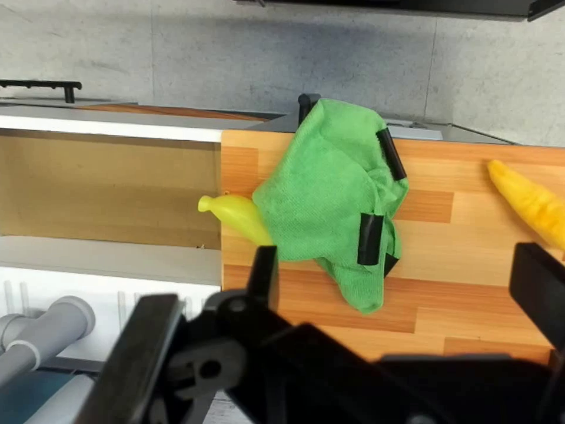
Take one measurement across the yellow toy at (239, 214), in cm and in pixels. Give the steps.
Physical size ≈ 3.4 cm
Opposite edges: (231, 229), (249, 199)
Size in pixels = √((249 − 231)² + (229 − 199)²) = 35 px
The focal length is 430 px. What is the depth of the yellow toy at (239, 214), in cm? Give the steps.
Depth = focal length × physical size / size in pixels = 430 × 3.4 / 35 = 41.8 cm
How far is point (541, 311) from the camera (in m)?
0.13
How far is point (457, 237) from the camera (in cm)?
41.1
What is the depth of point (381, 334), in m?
0.45
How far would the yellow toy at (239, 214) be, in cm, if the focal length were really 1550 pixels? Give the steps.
Depth = focal length × physical size / size in pixels = 1550 × 3.4 / 35 = 150.6 cm
